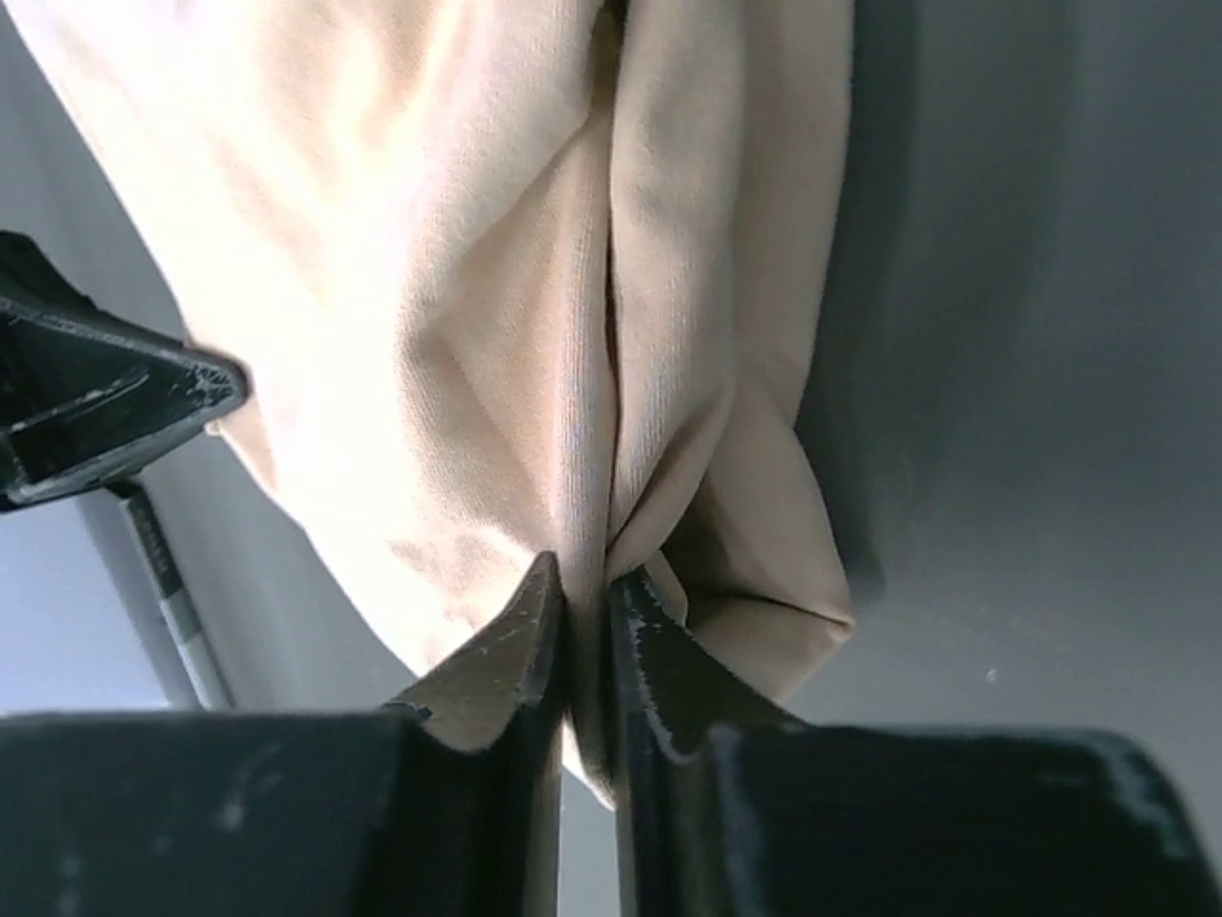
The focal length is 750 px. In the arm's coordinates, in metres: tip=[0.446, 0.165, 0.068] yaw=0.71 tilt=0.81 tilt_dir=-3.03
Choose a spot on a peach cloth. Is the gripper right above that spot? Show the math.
Peach cloth: pixel (503, 243)
Going straight down, the gripper lands at: (725, 482)
Offset right in the picture ≈ -0.017 m
Offset up in the picture ≈ 0.061 m
Picture right, in the arm's axes = (cos(yaw), sin(yaw)) = (cos(0.71), sin(0.71)) = (0.758, 0.652)
Picture up, in the arm's axes = (-sin(yaw), cos(yaw)) = (-0.652, 0.758)
Move = offset right · picture right + offset up · picture up = -0.017 · (0.758, 0.652) + 0.061 · (-0.652, 0.758) = (-0.053, 0.035) m
Goal = tip + move = (0.446, 0.165) + (-0.053, 0.035) = (0.393, 0.200) m
Distance to move = √((-0.053)² + 0.035²) = 0.064 m
Lined up (within 0.02 m)? 0.064 ≥ 0.02, so no
